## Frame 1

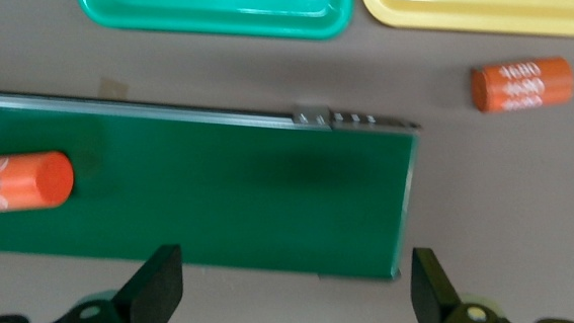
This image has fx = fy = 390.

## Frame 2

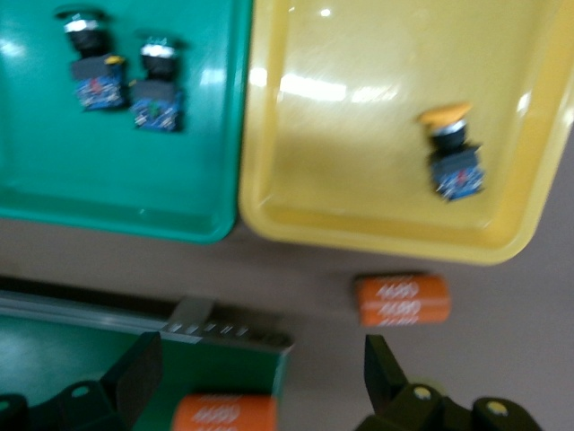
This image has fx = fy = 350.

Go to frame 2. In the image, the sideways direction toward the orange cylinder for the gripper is right.
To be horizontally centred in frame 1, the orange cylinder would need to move right.
